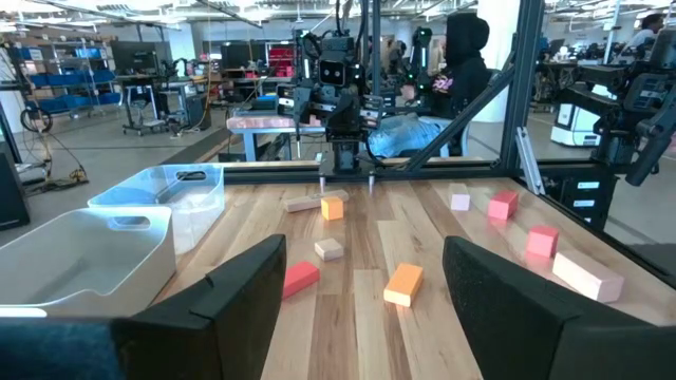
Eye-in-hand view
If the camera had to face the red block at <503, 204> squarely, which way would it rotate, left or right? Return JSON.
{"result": "right"}

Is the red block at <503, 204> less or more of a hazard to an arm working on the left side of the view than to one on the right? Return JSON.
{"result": "less"}

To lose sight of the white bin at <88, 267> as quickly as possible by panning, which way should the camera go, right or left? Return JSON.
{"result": "right"}

